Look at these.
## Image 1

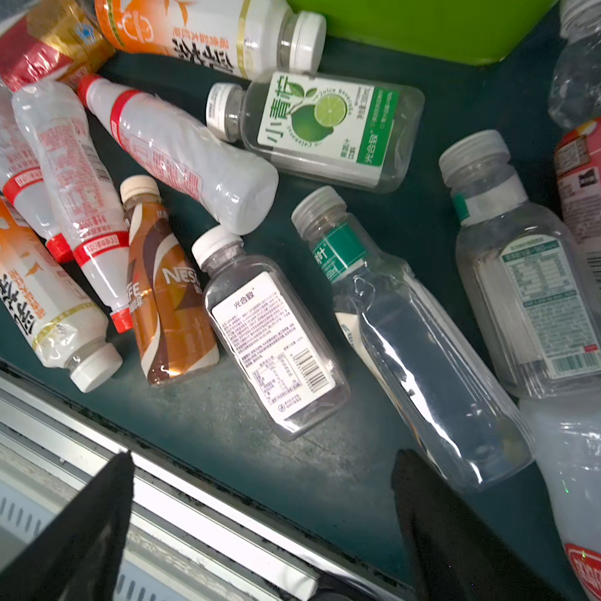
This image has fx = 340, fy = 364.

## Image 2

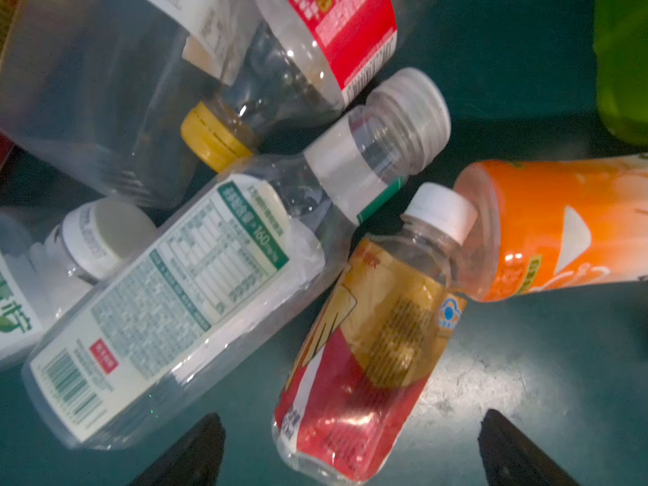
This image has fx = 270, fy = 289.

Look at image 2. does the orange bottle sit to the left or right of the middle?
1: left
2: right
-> 2
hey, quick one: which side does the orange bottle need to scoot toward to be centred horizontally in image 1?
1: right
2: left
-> 1
